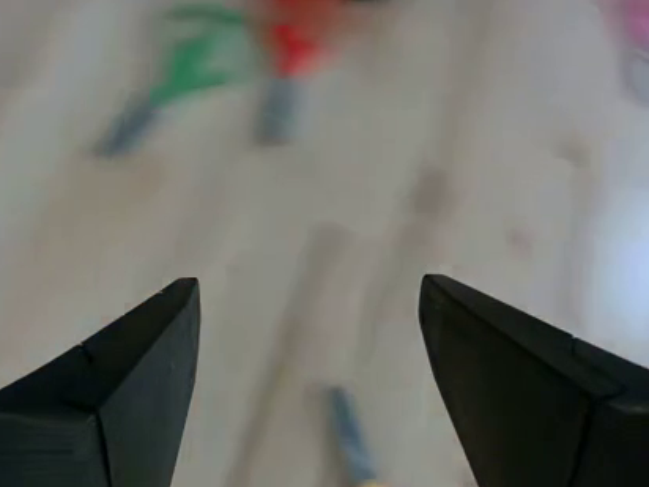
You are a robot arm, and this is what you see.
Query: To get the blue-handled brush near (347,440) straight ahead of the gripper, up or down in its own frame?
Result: down
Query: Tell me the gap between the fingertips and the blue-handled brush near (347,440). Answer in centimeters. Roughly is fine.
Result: 18 cm
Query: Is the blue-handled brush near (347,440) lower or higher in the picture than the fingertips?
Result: lower
